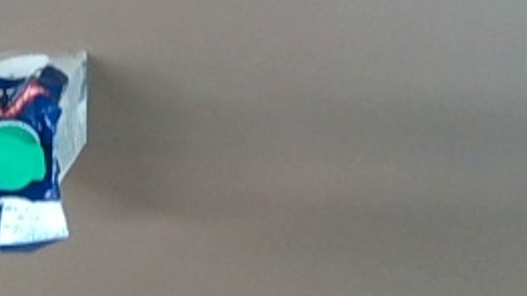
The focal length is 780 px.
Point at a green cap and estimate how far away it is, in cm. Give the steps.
Location: (13, 160)
Edge pixels: (11, 121), (11, 190)
Span in pixels = 190 - 121 = 69 px
Actual span ≈ 3.5 cm
Depth = focal length * actual span / span in pixels = 780 * 3.5 / 69 = 39.6 cm
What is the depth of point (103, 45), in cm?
57.3
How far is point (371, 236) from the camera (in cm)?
61.2
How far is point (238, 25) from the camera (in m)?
0.574
